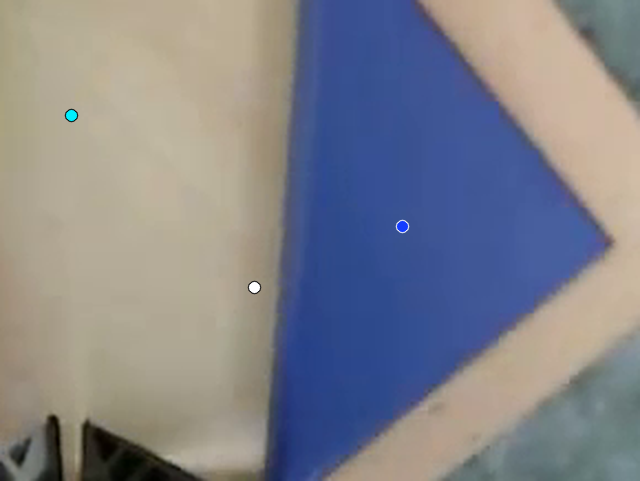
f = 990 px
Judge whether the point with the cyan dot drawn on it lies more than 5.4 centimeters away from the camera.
Yep.
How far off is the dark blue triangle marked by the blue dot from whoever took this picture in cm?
11.1
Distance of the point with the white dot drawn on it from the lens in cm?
11.6
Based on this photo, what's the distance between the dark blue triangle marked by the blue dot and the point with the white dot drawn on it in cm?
1.9
